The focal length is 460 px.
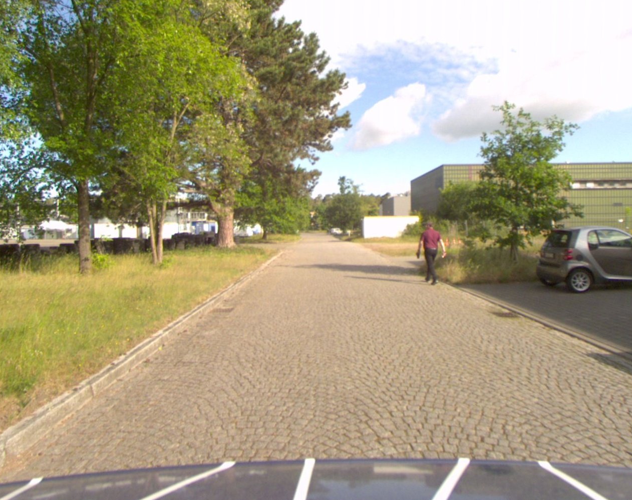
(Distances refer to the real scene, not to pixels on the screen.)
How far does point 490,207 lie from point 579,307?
5166 mm

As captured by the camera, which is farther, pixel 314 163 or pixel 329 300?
pixel 314 163

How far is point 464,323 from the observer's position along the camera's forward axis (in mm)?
8226

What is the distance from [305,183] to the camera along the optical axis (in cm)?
3238

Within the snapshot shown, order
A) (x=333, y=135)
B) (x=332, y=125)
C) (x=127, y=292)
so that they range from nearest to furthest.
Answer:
(x=127, y=292) < (x=332, y=125) < (x=333, y=135)

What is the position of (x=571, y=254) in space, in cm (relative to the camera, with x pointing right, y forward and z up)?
(596, 1073, -8)

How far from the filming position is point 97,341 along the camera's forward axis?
6049mm

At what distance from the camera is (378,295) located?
1136 cm

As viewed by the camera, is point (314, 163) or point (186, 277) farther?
point (314, 163)

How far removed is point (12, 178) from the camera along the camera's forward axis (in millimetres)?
12502

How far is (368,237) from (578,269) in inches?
1529

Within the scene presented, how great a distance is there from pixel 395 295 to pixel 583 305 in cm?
401

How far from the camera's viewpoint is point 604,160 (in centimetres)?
6498

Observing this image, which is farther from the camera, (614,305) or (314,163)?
(314,163)

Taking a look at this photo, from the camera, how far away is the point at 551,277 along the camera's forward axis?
444 inches

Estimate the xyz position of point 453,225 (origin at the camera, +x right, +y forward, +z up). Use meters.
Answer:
(14.14, 46.89, 2.58)

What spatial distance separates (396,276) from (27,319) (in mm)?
11163

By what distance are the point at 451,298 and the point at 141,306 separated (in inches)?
280

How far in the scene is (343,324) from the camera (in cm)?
803

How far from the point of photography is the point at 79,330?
21.6 ft

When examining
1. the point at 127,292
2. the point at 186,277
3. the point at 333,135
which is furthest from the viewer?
the point at 333,135

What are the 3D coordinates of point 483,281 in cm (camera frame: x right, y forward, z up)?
(477, 1312, -88)

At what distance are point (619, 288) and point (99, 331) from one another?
12068 mm
